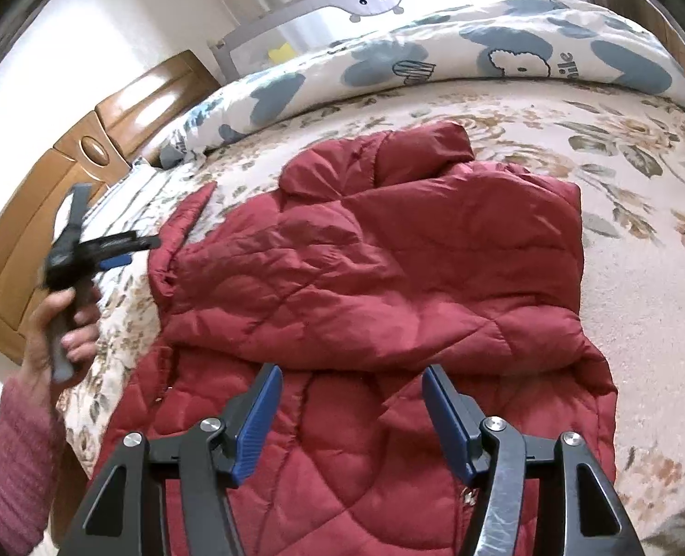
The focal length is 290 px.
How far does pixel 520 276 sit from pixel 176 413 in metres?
0.318

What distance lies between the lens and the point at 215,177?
713mm

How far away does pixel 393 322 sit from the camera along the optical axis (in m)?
0.184

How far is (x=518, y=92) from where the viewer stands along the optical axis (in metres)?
0.422

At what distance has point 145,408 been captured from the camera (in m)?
0.250

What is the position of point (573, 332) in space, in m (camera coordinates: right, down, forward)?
(0.146, 0.032, 0.134)

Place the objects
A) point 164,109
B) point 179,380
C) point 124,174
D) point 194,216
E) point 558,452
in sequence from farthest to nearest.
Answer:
point 164,109
point 124,174
point 194,216
point 179,380
point 558,452

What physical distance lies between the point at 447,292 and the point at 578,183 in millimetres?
256

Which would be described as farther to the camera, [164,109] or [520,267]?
[164,109]

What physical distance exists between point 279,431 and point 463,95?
0.661m

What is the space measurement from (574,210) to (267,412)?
25.3 centimetres

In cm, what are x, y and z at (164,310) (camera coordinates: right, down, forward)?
(-23.9, 4.0, 32.8)

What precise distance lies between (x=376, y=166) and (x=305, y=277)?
175 mm

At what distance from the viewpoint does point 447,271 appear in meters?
0.202

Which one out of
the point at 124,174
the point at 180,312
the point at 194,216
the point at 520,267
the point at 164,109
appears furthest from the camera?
the point at 164,109

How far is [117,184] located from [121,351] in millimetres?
911

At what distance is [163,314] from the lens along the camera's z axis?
1.073ft

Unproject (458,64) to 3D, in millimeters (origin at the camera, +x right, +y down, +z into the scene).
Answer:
(269, -519, 497)

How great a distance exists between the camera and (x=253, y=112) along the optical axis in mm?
775

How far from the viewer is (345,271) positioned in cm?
21.9

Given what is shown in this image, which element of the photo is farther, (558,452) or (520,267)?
(520,267)

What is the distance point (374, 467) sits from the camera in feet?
0.472

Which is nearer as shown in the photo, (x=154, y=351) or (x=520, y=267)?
(x=520, y=267)
